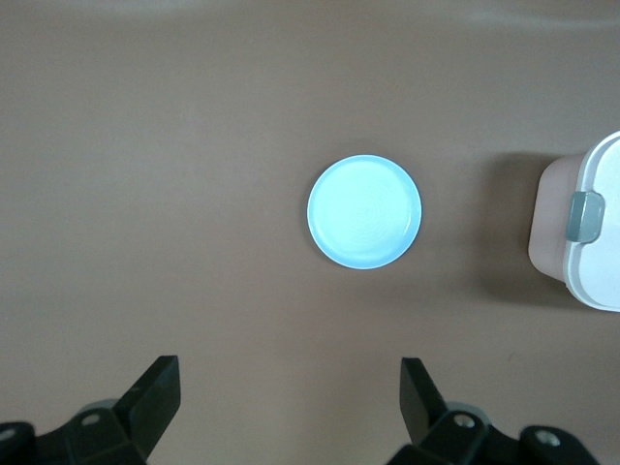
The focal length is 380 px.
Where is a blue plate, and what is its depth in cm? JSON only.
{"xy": [365, 210], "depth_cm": 62.5}
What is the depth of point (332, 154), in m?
0.618
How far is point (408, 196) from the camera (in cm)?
62.0
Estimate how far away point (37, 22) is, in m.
0.590
